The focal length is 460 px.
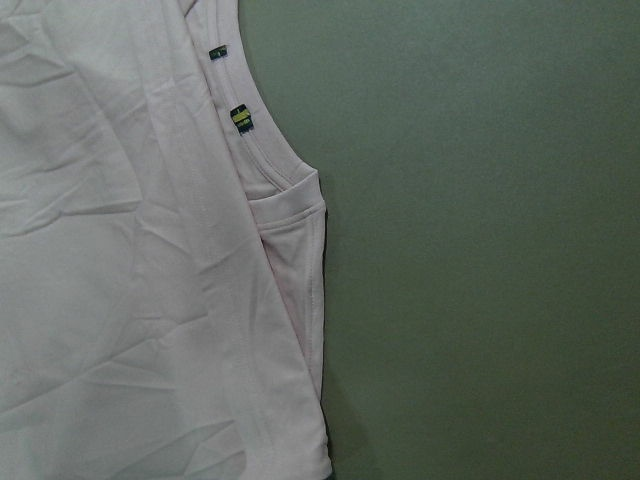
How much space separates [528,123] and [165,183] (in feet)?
0.749

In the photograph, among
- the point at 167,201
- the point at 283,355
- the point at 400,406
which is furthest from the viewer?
the point at 167,201

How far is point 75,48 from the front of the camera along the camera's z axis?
1.139 ft

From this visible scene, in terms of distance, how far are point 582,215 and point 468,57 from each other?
0.107m

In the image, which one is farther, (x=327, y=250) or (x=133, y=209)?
(x=133, y=209)

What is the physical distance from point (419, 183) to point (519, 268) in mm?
71

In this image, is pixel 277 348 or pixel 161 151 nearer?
pixel 277 348

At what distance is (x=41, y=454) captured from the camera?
1.084 feet

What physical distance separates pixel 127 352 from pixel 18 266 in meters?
0.118

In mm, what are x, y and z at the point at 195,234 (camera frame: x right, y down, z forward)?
(-83, -3, 304)

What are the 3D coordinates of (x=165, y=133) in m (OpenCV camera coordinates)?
(-0.106, -0.072, 0.316)

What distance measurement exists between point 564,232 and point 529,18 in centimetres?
11.9

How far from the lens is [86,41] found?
0.344 metres

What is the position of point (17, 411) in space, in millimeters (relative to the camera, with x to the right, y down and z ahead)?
(-225, 128, 340)

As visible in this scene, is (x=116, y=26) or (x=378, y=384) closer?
(x=378, y=384)

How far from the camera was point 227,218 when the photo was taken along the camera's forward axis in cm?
29.6

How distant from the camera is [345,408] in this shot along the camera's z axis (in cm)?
26.9

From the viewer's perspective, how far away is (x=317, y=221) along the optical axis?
280mm

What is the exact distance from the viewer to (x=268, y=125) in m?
0.296

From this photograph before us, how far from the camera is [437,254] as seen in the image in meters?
0.259

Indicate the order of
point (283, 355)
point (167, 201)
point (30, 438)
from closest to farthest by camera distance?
point (283, 355)
point (167, 201)
point (30, 438)

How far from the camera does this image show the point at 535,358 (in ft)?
0.792
